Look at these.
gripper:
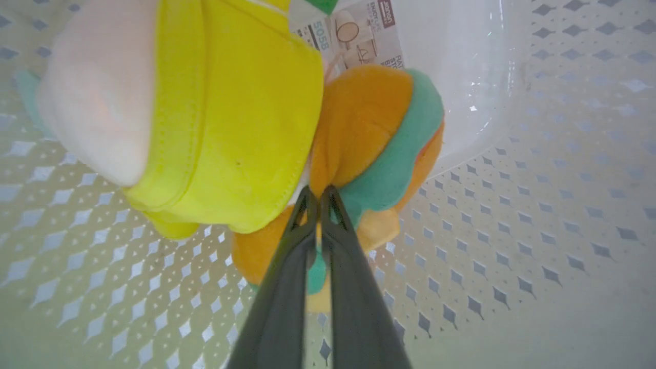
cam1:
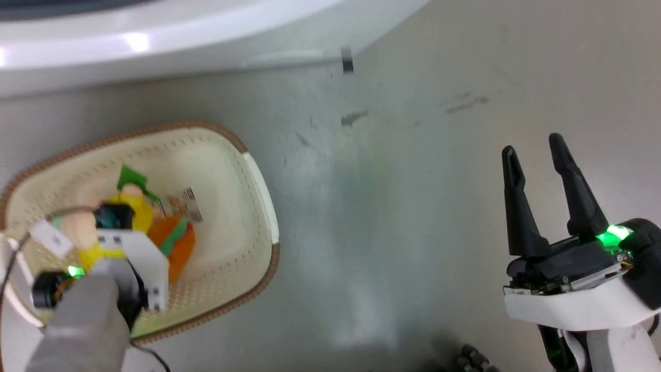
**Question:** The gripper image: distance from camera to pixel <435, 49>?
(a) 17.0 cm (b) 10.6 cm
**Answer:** (a)

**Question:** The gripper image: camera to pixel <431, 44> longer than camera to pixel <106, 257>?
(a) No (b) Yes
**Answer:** (b)

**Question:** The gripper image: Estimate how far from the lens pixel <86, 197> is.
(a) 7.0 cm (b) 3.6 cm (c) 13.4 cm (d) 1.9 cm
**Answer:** (c)

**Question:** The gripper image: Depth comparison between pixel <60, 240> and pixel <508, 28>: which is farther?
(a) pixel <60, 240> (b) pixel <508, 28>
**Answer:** (b)

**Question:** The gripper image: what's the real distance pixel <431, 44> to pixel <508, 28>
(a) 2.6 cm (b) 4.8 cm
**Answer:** (b)

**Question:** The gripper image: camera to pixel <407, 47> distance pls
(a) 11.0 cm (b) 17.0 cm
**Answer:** (b)

